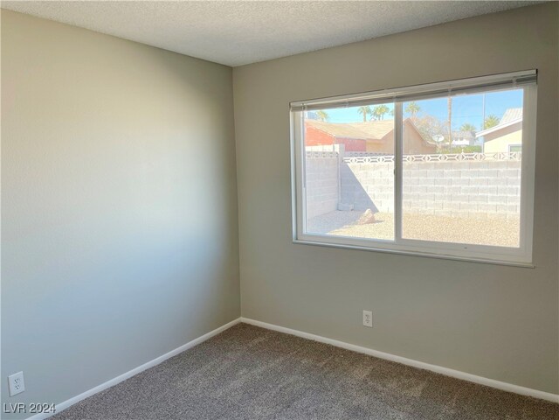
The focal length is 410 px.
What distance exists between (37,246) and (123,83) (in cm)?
117

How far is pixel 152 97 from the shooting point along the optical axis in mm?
2896

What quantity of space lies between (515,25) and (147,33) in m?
2.21

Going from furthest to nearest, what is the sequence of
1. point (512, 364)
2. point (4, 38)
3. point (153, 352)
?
1. point (153, 352)
2. point (512, 364)
3. point (4, 38)

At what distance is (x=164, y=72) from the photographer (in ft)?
9.74

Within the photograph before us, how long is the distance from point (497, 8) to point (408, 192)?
1.20 metres

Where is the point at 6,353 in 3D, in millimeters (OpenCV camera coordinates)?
(-1475, 776, 2197)

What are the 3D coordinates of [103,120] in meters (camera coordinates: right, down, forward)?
(-1.12, -0.57, 2.60)

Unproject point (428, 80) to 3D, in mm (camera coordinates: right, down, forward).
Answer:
(966, -842, 2639)

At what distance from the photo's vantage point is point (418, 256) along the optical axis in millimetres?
2781

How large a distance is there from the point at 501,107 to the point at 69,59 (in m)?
2.62

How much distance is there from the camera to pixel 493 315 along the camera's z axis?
2.55 meters

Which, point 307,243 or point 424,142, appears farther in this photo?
point 307,243

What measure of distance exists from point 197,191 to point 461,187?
1947 mm

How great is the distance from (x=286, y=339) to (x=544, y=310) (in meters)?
1.85

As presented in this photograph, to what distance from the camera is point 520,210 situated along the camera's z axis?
2471 mm

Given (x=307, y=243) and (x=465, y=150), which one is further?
(x=307, y=243)

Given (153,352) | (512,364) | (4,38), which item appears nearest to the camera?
(4,38)

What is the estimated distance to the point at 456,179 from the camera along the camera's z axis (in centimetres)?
267

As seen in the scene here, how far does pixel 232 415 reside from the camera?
237 cm

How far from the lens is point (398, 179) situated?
2.88 m

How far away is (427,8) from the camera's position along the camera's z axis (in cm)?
228

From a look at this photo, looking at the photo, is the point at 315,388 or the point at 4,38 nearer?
the point at 4,38
